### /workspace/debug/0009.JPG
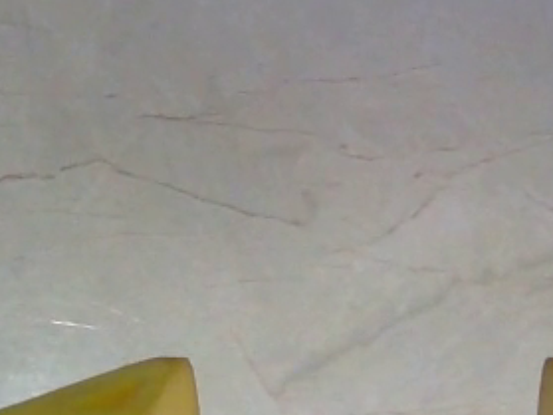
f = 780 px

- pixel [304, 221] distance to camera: 231 mm
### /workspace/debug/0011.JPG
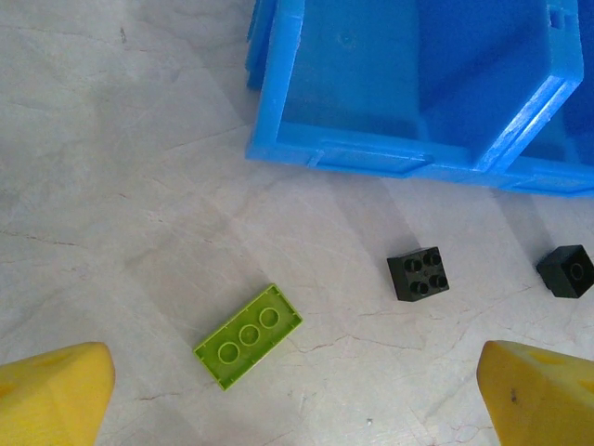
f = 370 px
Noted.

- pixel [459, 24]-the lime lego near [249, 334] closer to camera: the lime lego near [249, 334]
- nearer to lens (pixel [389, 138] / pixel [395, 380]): pixel [389, 138]
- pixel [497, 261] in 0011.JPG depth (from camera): 295 mm
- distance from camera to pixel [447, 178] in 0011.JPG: 251 mm
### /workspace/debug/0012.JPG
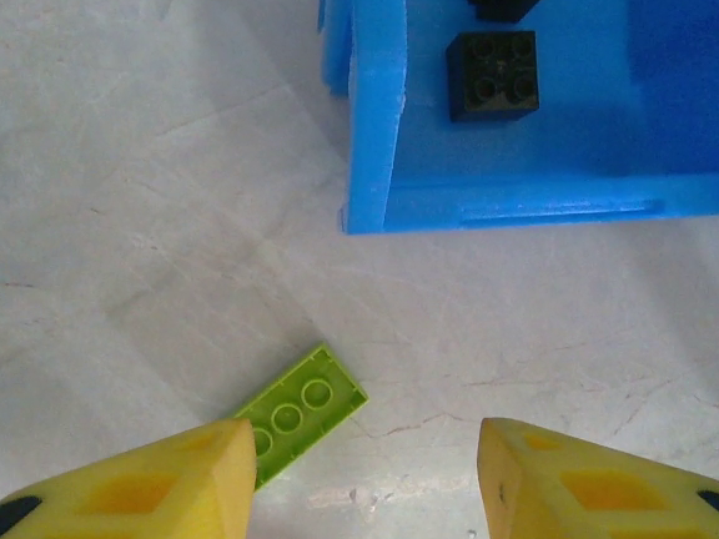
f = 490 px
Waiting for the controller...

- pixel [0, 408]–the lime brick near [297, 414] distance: 123 mm
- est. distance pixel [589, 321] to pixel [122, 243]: 212 mm
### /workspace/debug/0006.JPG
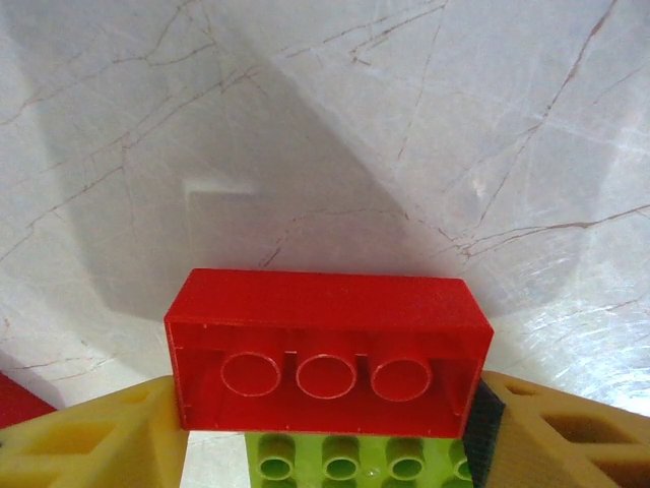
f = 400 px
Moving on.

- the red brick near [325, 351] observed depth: 76 mm
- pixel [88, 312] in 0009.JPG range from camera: 225 mm
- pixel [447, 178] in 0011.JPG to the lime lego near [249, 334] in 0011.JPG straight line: 169 mm
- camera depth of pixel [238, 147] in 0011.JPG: 250 mm
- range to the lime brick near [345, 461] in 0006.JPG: 98 mm
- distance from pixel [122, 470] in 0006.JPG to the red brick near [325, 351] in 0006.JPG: 38 mm
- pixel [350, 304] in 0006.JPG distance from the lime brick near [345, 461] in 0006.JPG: 44 mm
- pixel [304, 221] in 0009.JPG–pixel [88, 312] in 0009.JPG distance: 64 mm
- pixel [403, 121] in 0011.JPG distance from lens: 284 mm
